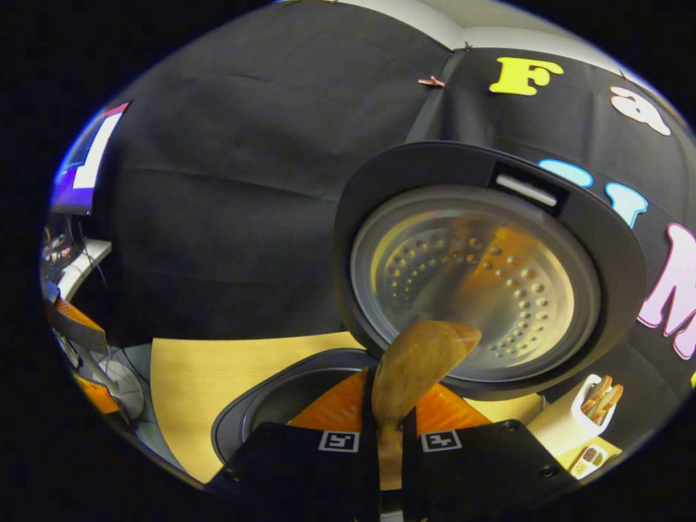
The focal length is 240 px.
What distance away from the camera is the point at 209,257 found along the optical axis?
0.724m

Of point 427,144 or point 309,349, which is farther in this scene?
point 309,349

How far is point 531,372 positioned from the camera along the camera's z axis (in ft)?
0.405

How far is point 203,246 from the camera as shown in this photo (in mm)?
693

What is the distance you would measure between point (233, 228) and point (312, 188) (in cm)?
32.0

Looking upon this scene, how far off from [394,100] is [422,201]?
89.3 centimetres

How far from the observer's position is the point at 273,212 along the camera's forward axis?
2.540 feet

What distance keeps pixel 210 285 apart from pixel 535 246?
0.937 meters

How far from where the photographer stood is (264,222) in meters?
0.776

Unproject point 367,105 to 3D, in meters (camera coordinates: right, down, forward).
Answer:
(0.041, -0.650, 0.674)

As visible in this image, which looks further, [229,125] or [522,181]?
[229,125]

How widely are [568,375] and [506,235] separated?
136mm

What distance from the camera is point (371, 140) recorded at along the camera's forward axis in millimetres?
780

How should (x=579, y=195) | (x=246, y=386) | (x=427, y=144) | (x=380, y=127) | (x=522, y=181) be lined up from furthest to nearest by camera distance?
(x=380, y=127) → (x=246, y=386) → (x=427, y=144) → (x=522, y=181) → (x=579, y=195)

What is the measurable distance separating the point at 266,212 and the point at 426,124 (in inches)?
26.68

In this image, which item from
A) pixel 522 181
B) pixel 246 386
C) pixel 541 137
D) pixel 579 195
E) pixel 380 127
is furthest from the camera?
pixel 380 127

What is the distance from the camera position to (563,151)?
371mm

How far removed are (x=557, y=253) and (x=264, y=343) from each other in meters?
0.479

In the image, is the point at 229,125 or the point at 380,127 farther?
the point at 380,127

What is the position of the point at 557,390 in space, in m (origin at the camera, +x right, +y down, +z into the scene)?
(0.577, 0.433, 0.353)

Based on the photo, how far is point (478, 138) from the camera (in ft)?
1.853

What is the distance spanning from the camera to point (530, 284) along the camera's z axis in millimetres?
106

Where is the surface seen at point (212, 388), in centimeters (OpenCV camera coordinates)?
(-25.1, 24.3, 29.2)
